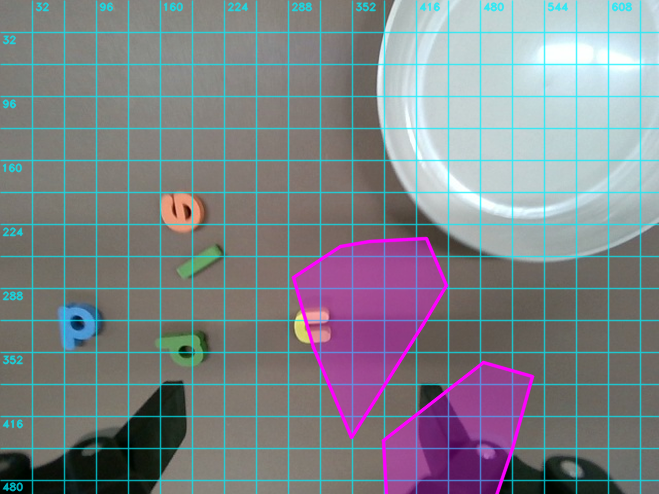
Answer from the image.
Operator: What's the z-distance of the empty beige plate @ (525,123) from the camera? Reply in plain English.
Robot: Close to 0.235 metres.
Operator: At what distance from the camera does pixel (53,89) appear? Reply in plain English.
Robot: Looks like 0.243 metres.
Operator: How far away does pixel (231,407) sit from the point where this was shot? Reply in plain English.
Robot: 0.298 metres, roughly.
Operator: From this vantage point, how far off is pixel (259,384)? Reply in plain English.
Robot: Roughly 0.292 metres.
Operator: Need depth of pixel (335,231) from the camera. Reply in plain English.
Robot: 0.260 metres.
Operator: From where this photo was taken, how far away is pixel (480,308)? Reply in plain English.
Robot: That's 0.271 metres.
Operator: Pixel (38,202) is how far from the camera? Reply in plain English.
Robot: I'd estimate 0.261 metres.
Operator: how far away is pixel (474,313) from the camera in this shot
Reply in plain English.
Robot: Somewhere near 0.272 metres.
